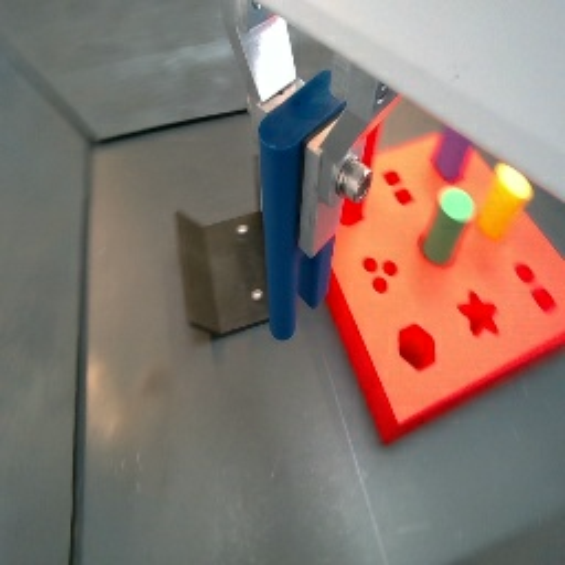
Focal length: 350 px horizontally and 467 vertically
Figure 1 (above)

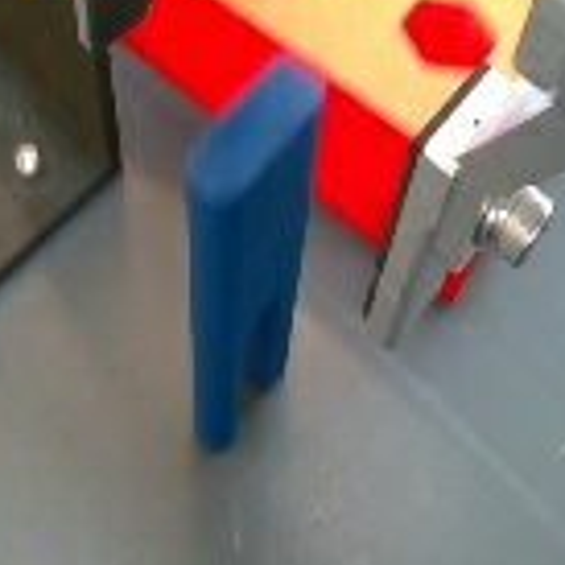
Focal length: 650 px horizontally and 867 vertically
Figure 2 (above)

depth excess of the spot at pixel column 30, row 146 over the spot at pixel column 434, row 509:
4.3 cm
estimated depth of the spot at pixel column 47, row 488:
21.0 cm
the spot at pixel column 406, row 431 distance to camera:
23.3 cm
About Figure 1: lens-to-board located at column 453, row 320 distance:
32.4 cm
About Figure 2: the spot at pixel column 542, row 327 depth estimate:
25.8 cm
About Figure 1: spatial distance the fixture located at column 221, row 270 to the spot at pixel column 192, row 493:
18.2 cm
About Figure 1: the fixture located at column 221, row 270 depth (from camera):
40.6 cm
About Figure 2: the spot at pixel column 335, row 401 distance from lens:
23.5 cm
